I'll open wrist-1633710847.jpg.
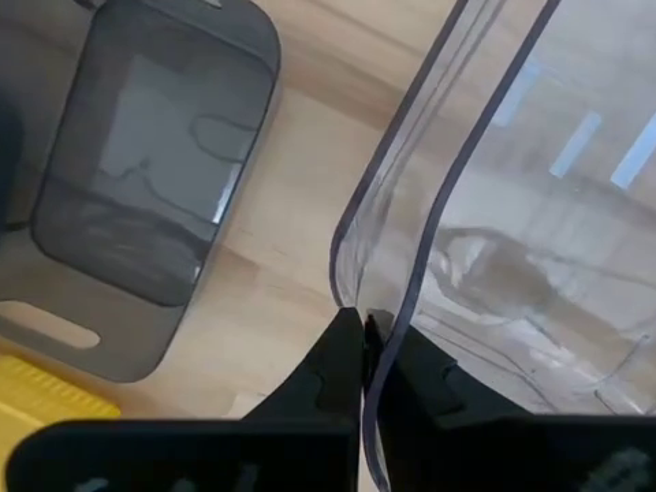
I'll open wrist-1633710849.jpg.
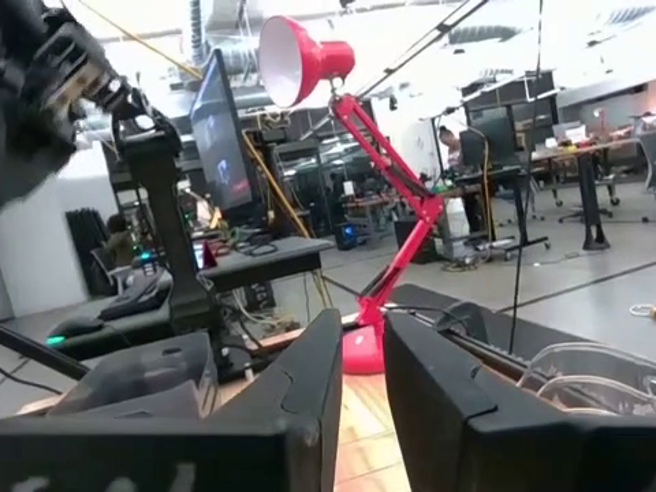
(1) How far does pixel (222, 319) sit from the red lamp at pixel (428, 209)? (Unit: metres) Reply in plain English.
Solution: About 0.398 m, straight-line.
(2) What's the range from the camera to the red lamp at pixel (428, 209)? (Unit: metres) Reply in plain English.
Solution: Depth: 0.767 m.
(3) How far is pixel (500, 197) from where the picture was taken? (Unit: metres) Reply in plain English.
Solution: Close to 5.116 m.
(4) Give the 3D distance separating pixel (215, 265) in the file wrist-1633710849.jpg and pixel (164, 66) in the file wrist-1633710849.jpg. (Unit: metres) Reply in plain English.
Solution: It comes to 4.358 m.
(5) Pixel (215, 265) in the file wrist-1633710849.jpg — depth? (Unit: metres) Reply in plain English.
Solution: It's roughly 1.134 m from the lens.
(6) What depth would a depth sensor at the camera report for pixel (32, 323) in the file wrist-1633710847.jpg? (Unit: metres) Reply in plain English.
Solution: I'd say 0.312 m.
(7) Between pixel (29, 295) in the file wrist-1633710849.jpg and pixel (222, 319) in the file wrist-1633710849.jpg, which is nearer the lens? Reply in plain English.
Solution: That would be pixel (222, 319) in the file wrist-1633710849.jpg.
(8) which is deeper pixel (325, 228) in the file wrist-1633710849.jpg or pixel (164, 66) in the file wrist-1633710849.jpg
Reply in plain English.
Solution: I think pixel (325, 228) in the file wrist-1633710849.jpg.
